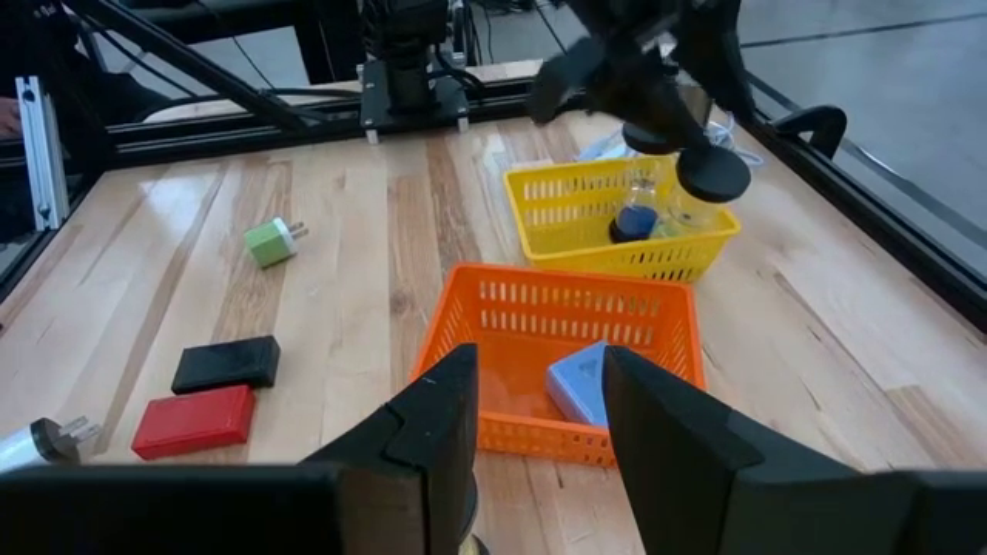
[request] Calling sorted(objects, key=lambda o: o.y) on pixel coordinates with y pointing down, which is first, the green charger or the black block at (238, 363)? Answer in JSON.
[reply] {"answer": "the green charger"}
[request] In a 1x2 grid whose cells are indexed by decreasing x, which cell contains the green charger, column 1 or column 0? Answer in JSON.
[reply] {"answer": "column 1"}
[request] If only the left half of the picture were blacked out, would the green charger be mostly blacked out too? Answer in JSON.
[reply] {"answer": "yes"}
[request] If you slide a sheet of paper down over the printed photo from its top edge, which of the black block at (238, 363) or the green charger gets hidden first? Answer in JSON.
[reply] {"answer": "the green charger"}
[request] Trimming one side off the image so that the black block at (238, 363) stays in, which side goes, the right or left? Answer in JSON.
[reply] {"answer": "right"}
